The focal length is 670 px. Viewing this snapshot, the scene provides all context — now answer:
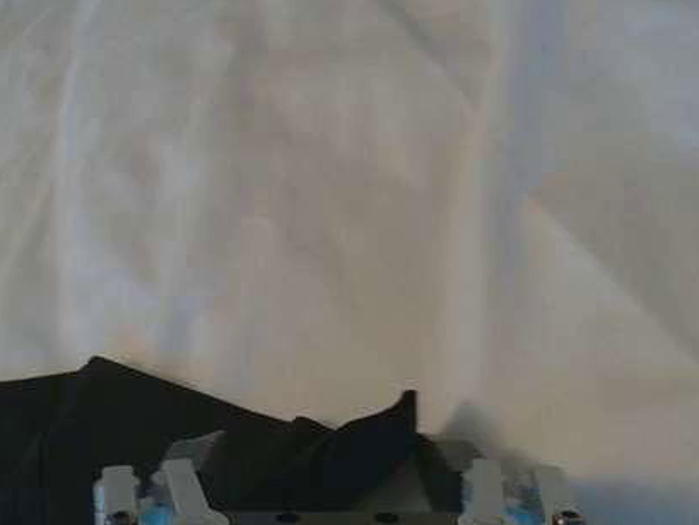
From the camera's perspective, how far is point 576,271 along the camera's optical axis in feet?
0.735

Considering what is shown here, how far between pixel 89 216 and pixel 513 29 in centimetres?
26.5

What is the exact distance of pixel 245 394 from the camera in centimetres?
26.3

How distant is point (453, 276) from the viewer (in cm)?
25.1

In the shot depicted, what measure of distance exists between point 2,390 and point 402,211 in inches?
9.11

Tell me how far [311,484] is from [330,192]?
0.147 m

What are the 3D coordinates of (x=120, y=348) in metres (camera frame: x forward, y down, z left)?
(0.319, 0.042, 0.113)

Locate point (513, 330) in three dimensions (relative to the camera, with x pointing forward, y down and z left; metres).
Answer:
(0.222, 0.023, -0.053)

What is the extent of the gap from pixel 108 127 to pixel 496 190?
313 mm

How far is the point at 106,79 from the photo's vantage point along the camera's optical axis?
0.525 meters

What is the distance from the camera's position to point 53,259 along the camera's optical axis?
402 millimetres

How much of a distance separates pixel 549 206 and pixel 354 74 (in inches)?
6.32

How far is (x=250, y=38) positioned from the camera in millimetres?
452

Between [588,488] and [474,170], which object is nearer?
[588,488]

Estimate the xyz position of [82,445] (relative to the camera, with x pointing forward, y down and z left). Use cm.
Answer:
(28.0, 8.0, 11.7)

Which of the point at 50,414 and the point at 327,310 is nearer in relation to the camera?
the point at 327,310

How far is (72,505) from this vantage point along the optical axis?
26.0 cm

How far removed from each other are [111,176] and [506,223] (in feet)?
0.903

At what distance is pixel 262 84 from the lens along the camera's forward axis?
40.6 cm

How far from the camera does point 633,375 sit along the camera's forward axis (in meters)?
0.192

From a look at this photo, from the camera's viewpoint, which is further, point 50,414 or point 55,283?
point 55,283

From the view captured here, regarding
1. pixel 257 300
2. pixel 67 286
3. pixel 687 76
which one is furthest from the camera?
pixel 67 286

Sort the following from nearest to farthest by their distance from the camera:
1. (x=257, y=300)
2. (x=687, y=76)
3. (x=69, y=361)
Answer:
(x=687, y=76) → (x=257, y=300) → (x=69, y=361)
